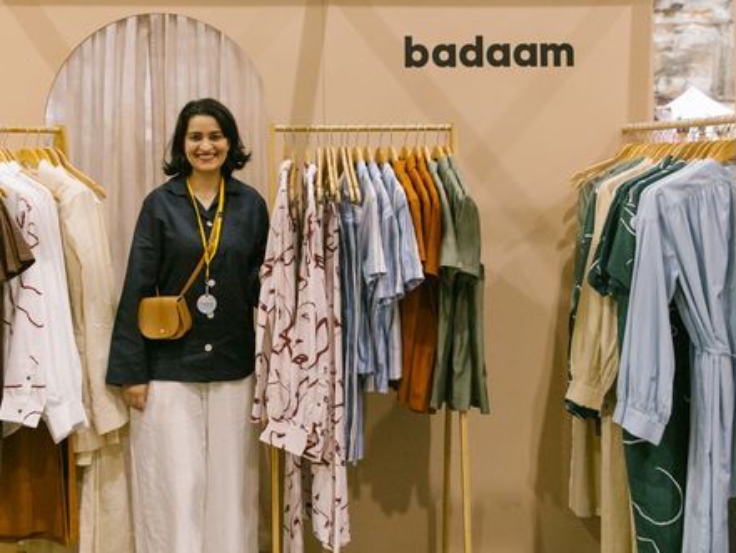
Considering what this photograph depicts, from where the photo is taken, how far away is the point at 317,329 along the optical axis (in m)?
2.85

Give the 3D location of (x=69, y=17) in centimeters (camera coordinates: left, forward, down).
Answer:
(122, 352, -105)

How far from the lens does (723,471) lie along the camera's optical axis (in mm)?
2635

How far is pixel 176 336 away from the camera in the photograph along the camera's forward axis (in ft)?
9.61

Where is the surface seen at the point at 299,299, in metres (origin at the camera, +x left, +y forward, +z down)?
(0.22, 2.87, 0.07)

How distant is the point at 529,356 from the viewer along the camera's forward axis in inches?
148

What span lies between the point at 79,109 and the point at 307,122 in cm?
95

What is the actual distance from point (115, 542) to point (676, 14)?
804 centimetres

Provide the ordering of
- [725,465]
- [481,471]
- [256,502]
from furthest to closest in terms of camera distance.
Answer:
1. [481,471]
2. [256,502]
3. [725,465]

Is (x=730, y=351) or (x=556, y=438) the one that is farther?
(x=556, y=438)

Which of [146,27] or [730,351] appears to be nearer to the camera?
[730,351]

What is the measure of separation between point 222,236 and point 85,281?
49cm

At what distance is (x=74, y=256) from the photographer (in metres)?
2.99

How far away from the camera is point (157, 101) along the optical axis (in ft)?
12.1

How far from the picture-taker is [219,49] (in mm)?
3615

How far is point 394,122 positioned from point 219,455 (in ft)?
5.01

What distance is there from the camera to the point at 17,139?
3.51m

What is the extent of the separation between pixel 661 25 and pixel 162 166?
7148 mm

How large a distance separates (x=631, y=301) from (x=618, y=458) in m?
0.71

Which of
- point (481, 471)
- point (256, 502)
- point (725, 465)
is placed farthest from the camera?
point (481, 471)

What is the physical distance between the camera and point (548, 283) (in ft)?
12.2

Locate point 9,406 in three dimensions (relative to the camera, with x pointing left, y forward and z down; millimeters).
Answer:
(1126, 2746, 408)

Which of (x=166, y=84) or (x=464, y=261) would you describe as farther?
(x=166, y=84)
